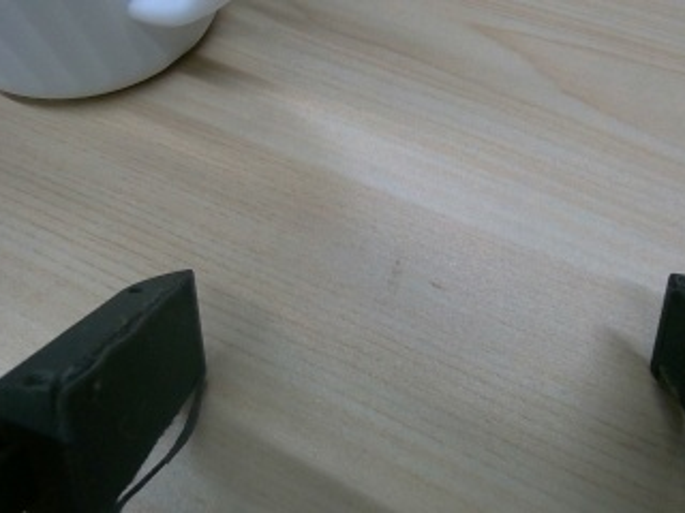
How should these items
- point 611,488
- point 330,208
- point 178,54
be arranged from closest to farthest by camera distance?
point 611,488 < point 330,208 < point 178,54

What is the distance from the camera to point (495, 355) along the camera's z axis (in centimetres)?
9.8

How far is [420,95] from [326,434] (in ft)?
0.312

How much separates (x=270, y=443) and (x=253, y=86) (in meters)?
0.099

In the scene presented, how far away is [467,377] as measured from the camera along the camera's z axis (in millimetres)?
96

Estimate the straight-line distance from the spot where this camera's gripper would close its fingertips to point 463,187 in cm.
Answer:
2.8

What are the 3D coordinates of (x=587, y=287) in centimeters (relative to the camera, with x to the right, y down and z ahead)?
(5.7, 0.7, 10.3)

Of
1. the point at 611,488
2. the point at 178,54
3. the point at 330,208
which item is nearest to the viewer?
the point at 611,488

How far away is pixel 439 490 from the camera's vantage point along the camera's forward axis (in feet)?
0.287

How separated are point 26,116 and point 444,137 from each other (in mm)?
118

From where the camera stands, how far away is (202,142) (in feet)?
0.430

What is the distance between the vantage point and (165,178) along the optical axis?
126mm

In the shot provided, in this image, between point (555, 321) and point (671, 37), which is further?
point (671, 37)

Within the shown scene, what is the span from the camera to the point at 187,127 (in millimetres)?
134

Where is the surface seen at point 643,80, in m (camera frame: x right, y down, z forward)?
(0.089, -0.052, 0.129)

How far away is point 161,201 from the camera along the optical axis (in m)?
0.123

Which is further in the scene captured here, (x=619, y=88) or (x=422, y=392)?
(x=619, y=88)

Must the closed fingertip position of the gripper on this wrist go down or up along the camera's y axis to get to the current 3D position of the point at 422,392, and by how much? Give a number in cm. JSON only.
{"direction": "down", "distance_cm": 2.2}

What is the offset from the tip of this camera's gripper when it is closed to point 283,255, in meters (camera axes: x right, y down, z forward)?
(-0.033, -0.007, 0.002)

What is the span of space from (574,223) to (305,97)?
82 mm

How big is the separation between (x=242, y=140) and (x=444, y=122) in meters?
0.056

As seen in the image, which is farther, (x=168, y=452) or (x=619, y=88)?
(x=619, y=88)

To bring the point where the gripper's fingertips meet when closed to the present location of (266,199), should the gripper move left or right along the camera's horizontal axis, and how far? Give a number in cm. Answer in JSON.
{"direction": "left", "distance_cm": 3.8}

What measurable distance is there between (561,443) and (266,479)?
0.059m

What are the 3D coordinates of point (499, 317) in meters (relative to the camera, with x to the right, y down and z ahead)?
(0.035, 0.014, 0.102)

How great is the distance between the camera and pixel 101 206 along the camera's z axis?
12.4cm

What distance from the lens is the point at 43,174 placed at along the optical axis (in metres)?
0.130
